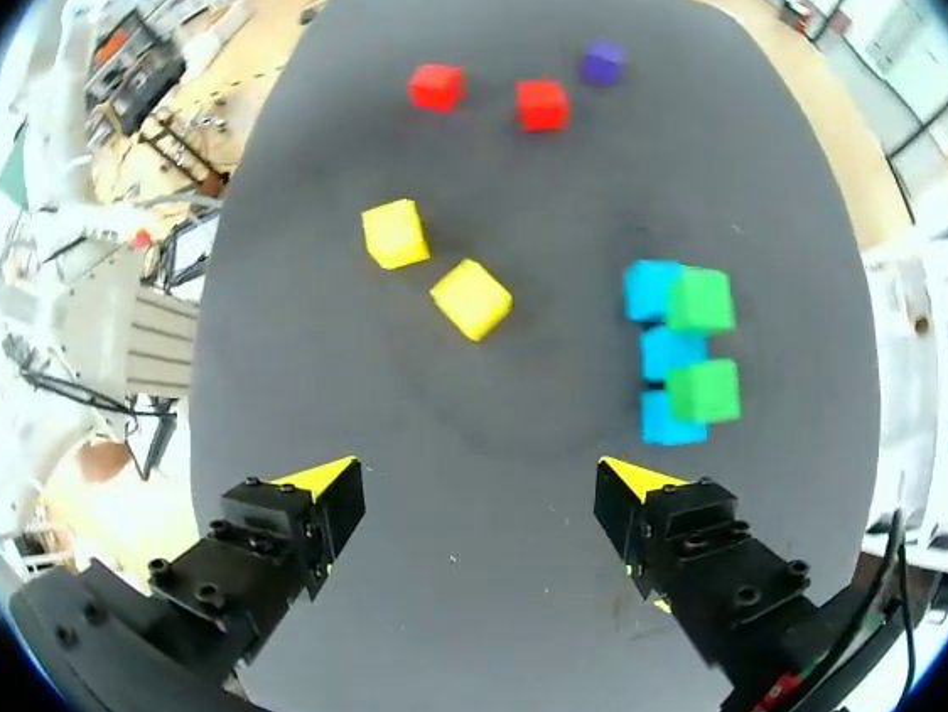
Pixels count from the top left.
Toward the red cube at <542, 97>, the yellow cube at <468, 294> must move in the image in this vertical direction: up.
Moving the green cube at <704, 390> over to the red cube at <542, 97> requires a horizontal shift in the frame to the left.
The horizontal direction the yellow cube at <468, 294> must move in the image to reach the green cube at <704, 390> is right.
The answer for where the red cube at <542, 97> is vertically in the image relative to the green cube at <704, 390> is up.
